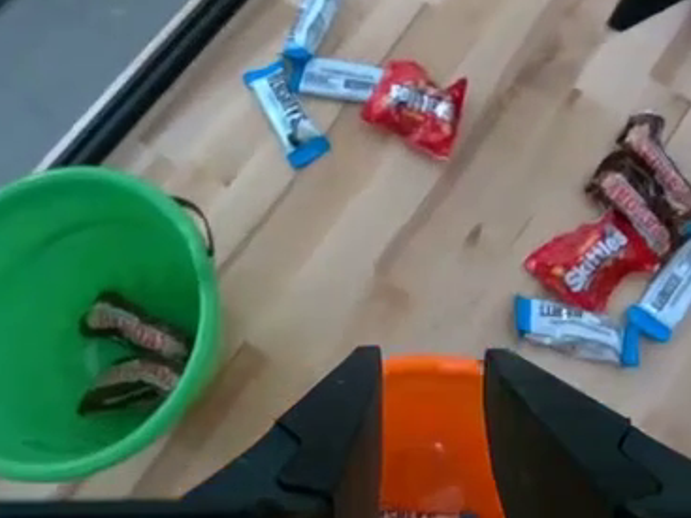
the green bucket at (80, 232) lateral offset from the jaws (centimeters; count left as positive): 20
the green bucket camera distance (centimeters): 38
